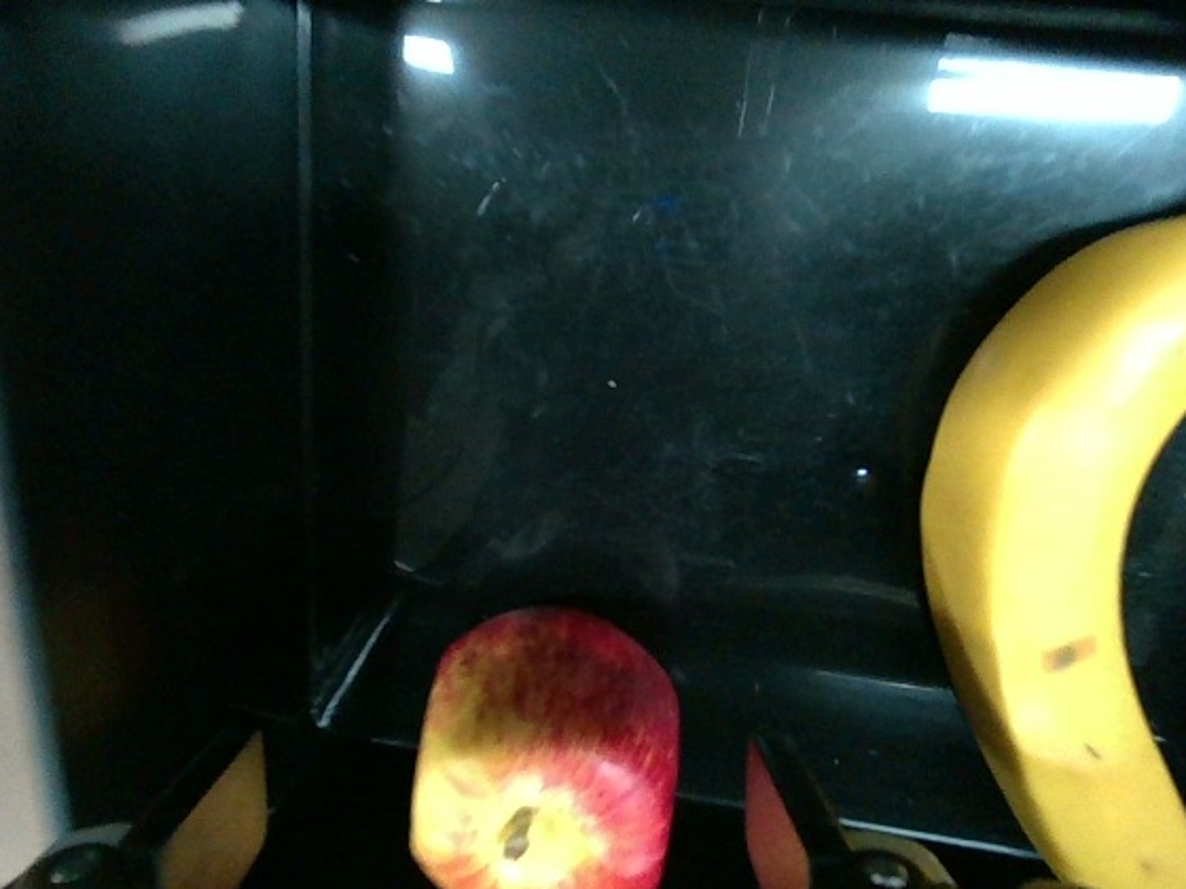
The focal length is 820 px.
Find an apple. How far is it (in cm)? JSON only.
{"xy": [547, 744], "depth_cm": 18.1}
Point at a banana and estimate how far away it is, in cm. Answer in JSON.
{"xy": [1062, 415], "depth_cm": 16.6}
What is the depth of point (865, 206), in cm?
19.0
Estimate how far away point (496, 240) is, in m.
0.205
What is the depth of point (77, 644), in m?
0.153
